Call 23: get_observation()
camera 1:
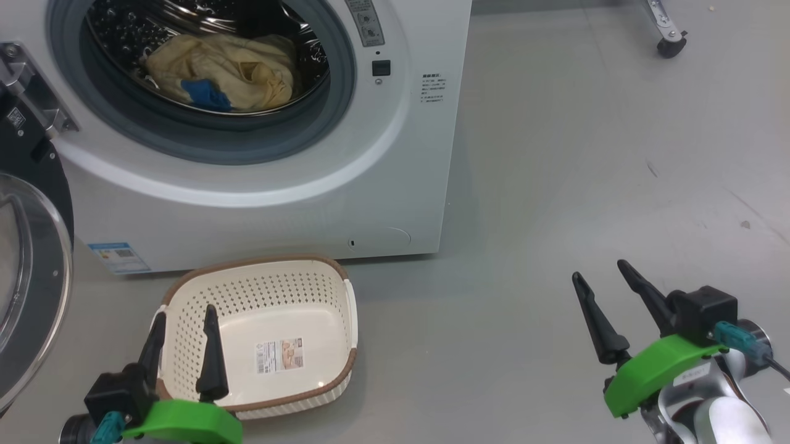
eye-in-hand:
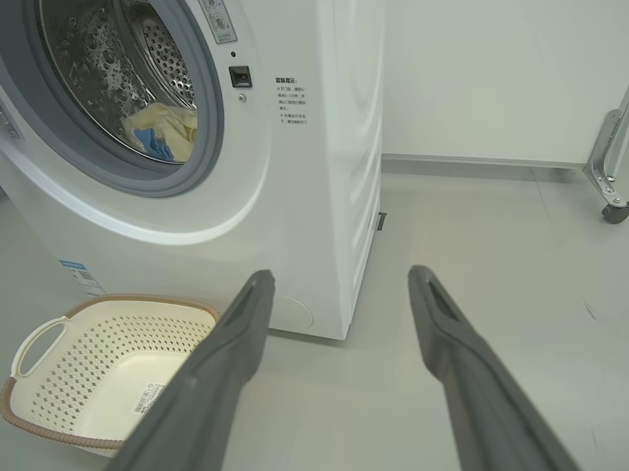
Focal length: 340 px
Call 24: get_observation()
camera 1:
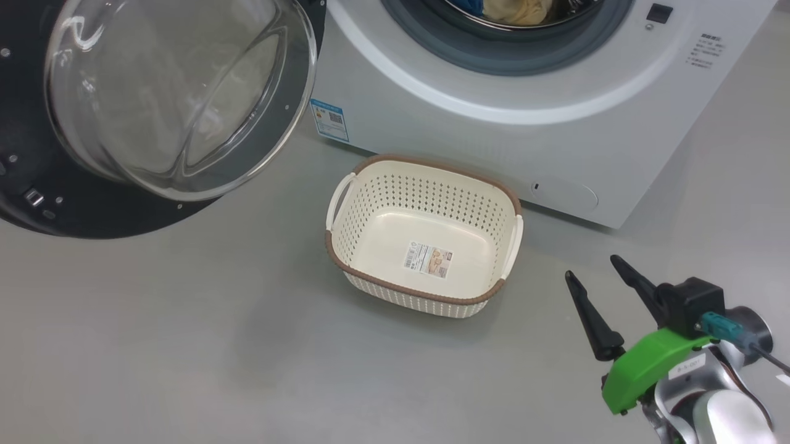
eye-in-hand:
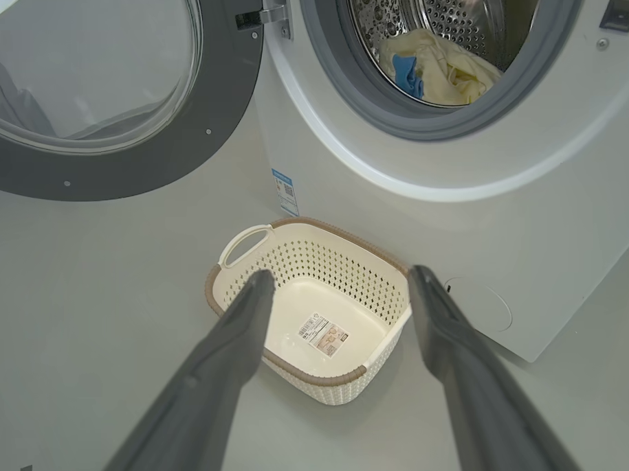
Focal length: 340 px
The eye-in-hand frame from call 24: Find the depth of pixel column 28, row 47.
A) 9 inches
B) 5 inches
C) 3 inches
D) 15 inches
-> D)
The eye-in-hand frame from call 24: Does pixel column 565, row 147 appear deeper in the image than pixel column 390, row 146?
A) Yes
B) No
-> B)
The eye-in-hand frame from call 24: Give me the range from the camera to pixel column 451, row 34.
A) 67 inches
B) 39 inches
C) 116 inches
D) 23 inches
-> D)
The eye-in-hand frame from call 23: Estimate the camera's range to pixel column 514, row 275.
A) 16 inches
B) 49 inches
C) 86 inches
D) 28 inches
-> D)
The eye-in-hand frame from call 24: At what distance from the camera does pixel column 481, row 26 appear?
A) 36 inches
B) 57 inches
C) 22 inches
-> C)
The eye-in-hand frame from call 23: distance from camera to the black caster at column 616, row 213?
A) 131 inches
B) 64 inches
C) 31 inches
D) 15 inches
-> C)
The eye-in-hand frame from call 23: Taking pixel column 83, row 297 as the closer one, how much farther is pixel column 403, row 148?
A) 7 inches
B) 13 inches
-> A)
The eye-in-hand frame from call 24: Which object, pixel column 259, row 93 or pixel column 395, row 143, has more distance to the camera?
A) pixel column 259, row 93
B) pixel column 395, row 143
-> A)
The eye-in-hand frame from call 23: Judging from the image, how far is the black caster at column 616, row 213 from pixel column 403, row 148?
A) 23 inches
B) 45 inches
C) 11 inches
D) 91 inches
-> A)
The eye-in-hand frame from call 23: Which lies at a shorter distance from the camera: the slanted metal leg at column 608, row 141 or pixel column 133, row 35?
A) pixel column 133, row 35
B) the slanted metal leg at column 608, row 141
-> A)
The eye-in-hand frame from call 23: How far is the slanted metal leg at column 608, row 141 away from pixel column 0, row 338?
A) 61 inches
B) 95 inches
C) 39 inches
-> A)
